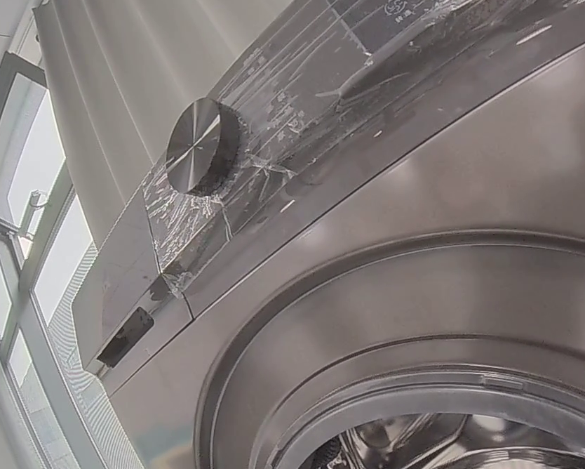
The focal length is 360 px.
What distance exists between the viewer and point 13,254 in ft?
8.62

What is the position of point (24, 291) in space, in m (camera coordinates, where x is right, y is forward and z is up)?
(-2.128, 2.514, -0.320)

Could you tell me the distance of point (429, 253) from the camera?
171 millimetres

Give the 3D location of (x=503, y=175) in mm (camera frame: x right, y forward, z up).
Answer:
(90, 148, 30)

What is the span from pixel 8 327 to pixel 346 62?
3668mm

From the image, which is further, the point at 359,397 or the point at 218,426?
the point at 218,426

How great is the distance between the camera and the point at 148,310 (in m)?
0.29

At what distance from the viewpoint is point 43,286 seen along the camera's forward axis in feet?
7.79

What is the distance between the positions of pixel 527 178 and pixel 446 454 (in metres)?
0.46

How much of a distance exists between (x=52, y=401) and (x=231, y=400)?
2852mm

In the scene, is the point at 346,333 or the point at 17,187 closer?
the point at 346,333

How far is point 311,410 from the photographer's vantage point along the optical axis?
0.697 feet

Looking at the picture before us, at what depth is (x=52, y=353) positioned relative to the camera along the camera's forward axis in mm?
2418

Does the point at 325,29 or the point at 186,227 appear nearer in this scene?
the point at 325,29

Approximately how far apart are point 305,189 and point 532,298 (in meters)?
0.13

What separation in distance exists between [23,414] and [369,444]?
3804 millimetres

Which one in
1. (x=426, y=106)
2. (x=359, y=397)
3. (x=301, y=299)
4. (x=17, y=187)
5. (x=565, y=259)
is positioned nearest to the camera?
(x=565, y=259)

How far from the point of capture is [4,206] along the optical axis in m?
2.58

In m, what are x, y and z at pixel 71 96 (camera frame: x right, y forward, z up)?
(-0.919, 1.446, 0.631)

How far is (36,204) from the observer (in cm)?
211.8

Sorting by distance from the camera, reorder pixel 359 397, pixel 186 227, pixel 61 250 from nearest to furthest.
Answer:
pixel 359 397, pixel 186 227, pixel 61 250

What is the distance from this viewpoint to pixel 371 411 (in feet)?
0.61

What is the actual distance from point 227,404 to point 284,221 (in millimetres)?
153
